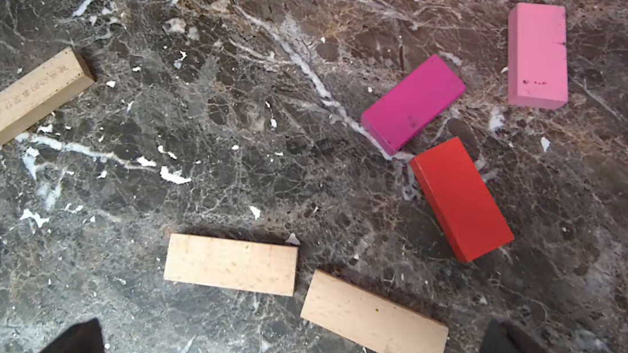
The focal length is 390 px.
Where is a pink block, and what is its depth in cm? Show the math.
Pixel: (537, 55)
Edge pixels: (537, 4), (537, 108)
Span in the image = 108 - 4 = 104 px
True span ~ 6.3 cm
Distance = focal length * true span / span in the image = 390 * 6.3 / 104 = 23.6 cm
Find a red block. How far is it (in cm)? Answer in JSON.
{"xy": [462, 199], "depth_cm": 22.1}
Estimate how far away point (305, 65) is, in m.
0.265
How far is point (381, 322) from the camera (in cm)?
20.7
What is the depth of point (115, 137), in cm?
26.2
